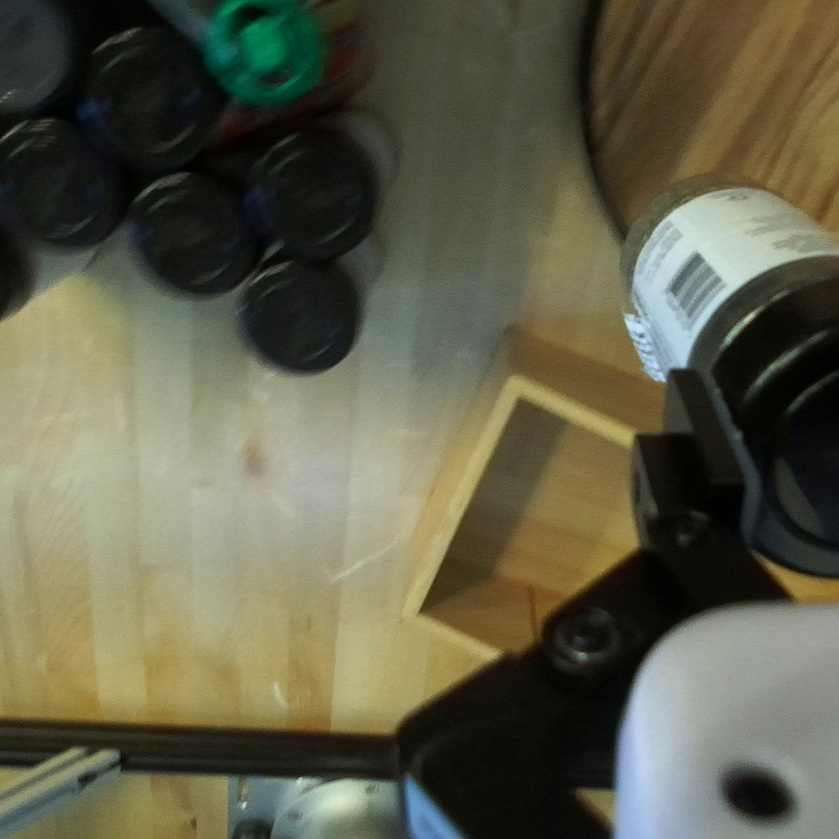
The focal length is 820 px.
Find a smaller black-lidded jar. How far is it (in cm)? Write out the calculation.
Pixel: (197, 245)
Edges: (168, 175), (217, 294)
Apparent size = √((217 − 168)² + (294 − 175)²) = 129 px
True size ≈ 4.3 cm
Depth = focal length × true size / apparent size = 820 × 4.3 / 129 = 27.3 cm
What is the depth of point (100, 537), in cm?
45.8
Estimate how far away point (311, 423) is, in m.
0.44
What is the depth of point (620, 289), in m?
0.42
